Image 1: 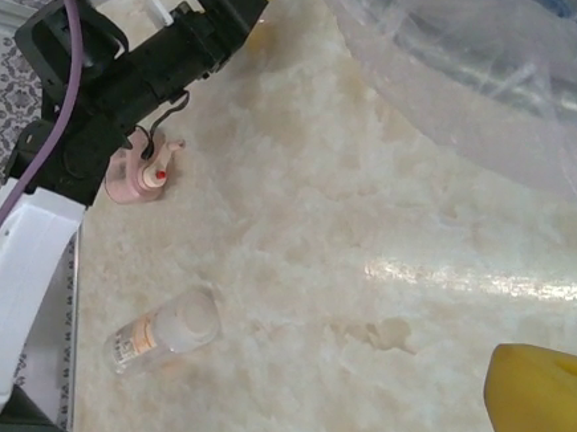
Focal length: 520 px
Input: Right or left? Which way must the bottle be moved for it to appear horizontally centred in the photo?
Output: right
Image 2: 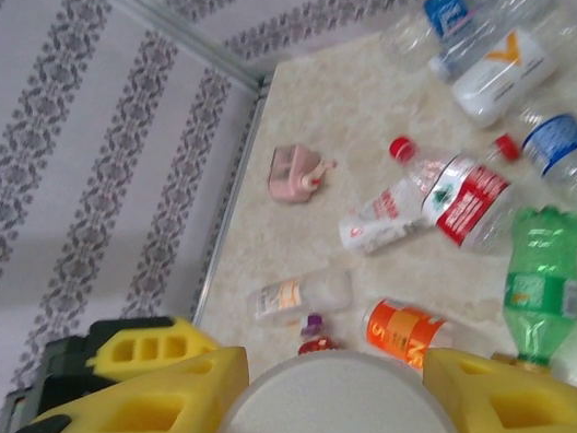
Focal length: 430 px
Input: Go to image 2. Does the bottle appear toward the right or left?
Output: right
